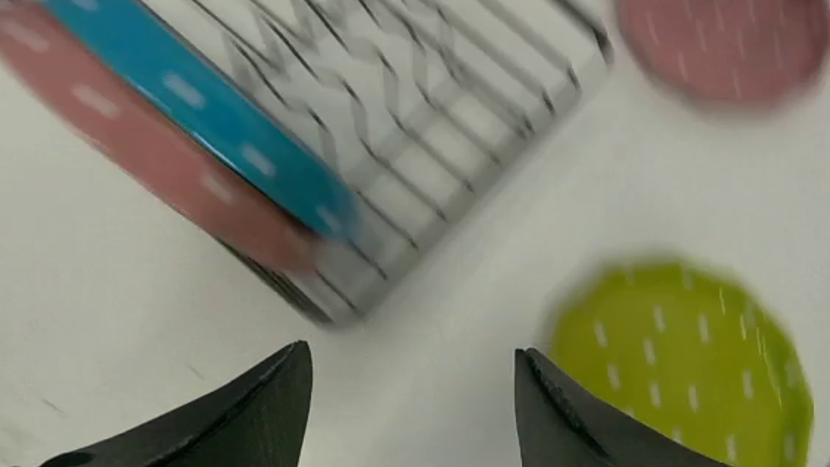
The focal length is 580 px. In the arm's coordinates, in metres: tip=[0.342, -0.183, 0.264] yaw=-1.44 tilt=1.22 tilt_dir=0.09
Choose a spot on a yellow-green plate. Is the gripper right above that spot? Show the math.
Yellow-green plate: pixel (667, 341)
Going straight down, the gripper lands at: (381, 440)
Offset right in the picture ≈ 0.205 m
Offset up in the picture ≈ 0.075 m
Picture right, in the arm's axes = (cos(yaw), sin(yaw)) = (cos(-1.44), sin(-1.44)) = (0.130, -0.991)
Picture up, in the arm's axes = (-sin(yaw), cos(yaw)) = (0.991, 0.130)
Move = offset right × picture right + offset up × picture up = 0.205 × (0.130, -0.991) + 0.075 × (0.991, 0.130) = (0.101, -0.193) m
Goal = tip + move = (0.342, -0.183) + (0.101, -0.193) = (0.443, -0.376) m
Length of the move = √(0.101² + (-0.193)²) = 0.218 m
Lined up (within 0.02 m)? 0.218 ≥ 0.02, so no
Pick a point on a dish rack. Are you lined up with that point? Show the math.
Dish rack: pixel (417, 80)
Going straight down, the gripper lands at: (381, 440)
Offset right in the picture ≈ 0.016 m
Offset up in the picture ≈ 0.281 m
Picture right, in the arm's axes = (cos(yaw), sin(yaw)) = (cos(-1.44), sin(-1.44)) = (0.130, -0.991)
Picture up, in the arm's axes = (-sin(yaw), cos(yaw)) = (0.991, 0.130)
Move = offset right × picture right + offset up × picture up = 0.016 × (0.130, -0.991) + 0.281 × (0.991, 0.130) = (0.281, 0.021) m
Goal = tip + move = (0.342, -0.183) + (0.281, 0.021) = (0.623, -0.162) m
Length of the move = √(0.281² + 0.021²) = 0.282 m
Lined up (within 0.02 m)? 0.282 ≥ 0.02, so no
